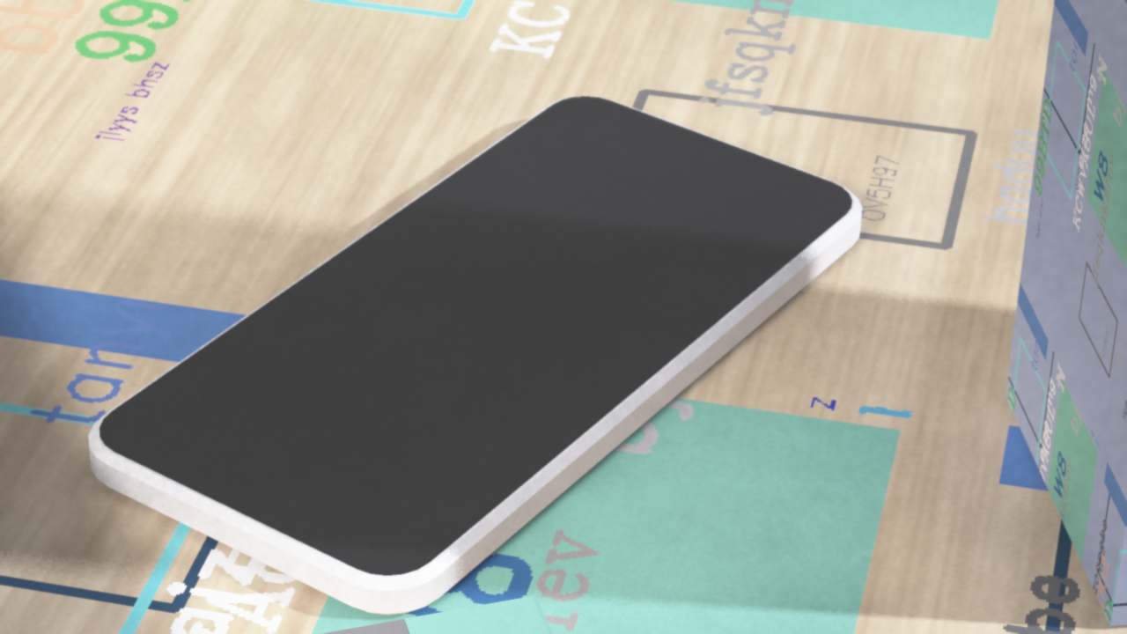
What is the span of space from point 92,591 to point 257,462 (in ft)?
0.123

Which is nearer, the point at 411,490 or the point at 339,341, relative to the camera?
the point at 411,490

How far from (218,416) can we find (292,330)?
0.029 meters

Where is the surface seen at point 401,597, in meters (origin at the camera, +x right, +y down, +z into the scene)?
(-0.027, 0.047, 0.492)

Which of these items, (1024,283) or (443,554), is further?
(1024,283)

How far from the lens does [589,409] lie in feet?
1.740

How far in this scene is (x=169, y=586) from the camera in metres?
0.501

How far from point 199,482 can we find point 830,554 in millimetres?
110

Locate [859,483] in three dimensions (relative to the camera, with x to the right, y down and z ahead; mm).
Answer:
(53, 30, 527)

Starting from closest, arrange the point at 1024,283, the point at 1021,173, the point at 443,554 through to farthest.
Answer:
the point at 443,554 < the point at 1024,283 < the point at 1021,173

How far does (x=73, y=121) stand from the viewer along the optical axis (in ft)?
2.057

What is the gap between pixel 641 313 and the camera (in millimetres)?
556

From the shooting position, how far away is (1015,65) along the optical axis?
0.653m

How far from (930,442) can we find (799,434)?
0.078ft

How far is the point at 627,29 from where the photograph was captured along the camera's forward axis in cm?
66.4

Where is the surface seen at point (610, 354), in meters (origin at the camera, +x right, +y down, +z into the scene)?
(0.009, 0.007, 0.545)

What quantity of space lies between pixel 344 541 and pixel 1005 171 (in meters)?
0.187

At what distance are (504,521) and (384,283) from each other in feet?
0.242

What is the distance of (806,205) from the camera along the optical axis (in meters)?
0.588

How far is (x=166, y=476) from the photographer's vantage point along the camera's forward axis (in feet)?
1.681

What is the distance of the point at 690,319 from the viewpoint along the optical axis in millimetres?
554

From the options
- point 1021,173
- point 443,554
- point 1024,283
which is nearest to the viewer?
point 443,554
